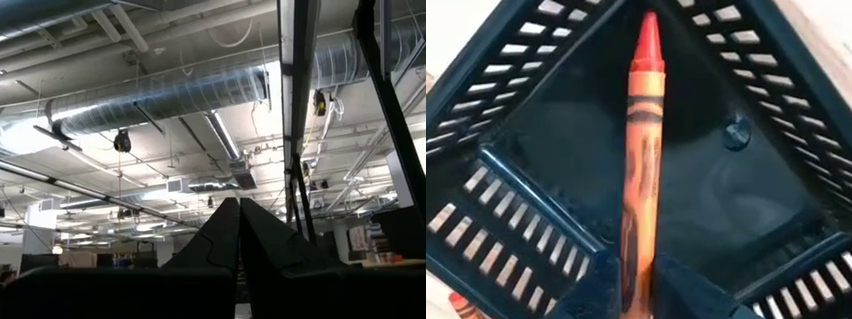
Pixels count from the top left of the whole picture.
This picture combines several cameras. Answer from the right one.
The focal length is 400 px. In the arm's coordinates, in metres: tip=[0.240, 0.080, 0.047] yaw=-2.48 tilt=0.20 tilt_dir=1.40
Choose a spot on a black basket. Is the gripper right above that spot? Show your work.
Black basket: at (508, 140)
Going straight down, the gripper lands at: (641, 269)
Gap right in the image ≈ -0.055 m
Gap up in the image ≈ 0.016 m
Image right, in the arm's axes = (cos(yaw), sin(yaw)) = (cos(-2.48), sin(-2.48)) = (-0.789, -0.614)
Image up, in the arm's axes = (-sin(yaw), cos(yaw)) = (0.614, -0.789)
Move = gap right · image right + gap up · image up = -0.055 · (-0.789, -0.614) + 0.016 · (0.614, -0.789) = (0.053, 0.021) m
New position = tip + move = (0.240, 0.080) + (0.053, 0.021) = (0.293, 0.101) m
Length of the move = √(0.053² + 0.021²) = 0.057 m
Lined up (within 0.02 m)? 0.057 ≥ 0.02, so no
